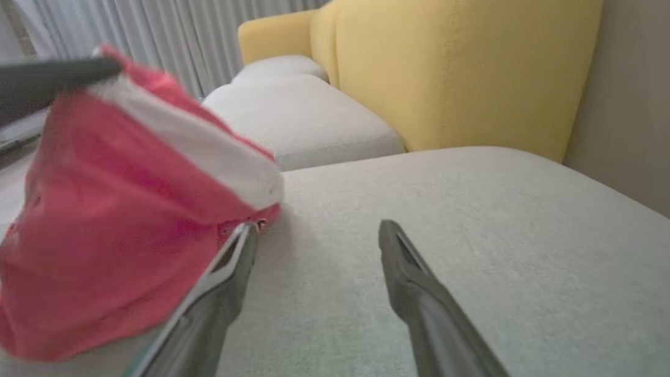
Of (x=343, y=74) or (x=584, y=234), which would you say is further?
(x=343, y=74)

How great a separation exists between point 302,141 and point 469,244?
448 mm

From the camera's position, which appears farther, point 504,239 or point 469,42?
point 469,42

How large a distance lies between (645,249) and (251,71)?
2.103 metres

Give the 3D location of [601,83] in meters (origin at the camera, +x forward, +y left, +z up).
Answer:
(0.589, -0.493, 0.194)

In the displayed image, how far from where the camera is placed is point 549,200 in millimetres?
317

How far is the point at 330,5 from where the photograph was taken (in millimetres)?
1651

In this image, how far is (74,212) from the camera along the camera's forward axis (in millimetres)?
165

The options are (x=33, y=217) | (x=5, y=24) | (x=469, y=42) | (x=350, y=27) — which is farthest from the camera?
(x=5, y=24)

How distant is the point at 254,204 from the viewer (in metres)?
0.242

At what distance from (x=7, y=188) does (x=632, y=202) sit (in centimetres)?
252.6

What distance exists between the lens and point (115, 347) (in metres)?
0.186

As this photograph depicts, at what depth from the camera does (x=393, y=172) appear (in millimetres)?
402

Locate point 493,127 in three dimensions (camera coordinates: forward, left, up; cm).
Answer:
(59.6, -29.6, 11.3)

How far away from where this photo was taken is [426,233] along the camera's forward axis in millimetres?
274

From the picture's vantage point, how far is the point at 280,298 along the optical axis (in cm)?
21.6

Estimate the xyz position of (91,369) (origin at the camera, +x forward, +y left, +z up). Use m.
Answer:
(0.173, 0.157, -0.116)

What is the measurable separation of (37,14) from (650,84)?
448.2 cm

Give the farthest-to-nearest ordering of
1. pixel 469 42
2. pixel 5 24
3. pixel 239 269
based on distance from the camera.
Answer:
1. pixel 5 24
2. pixel 469 42
3. pixel 239 269

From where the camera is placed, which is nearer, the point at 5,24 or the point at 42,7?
the point at 5,24

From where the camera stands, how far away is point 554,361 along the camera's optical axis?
0.560ft

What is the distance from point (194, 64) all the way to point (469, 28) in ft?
11.337

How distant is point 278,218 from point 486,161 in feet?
0.949
